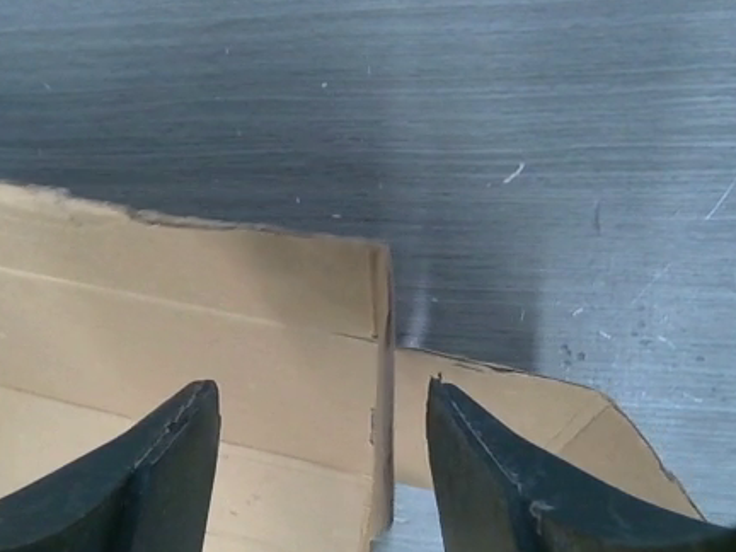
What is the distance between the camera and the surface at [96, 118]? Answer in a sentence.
The surface at [96, 118] sits 13.9 inches from the camera.
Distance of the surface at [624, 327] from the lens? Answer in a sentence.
By my estimate, the surface at [624, 327] is 12.8 inches from the camera.
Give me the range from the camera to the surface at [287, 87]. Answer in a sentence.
From where the picture was taken, the surface at [287, 87] is about 13.2 inches away.
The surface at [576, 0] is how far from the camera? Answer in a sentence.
The distance between the lens and the surface at [576, 0] is 12.2 inches.
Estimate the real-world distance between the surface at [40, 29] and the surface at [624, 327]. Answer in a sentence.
distance from the surface at [40, 29] to the surface at [624, 327] is roughly 13.3 inches
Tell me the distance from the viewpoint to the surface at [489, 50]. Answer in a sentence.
Along the camera's viewing axis, the surface at [489, 50] is 12.5 inches out.
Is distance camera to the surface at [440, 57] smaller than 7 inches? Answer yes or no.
No.
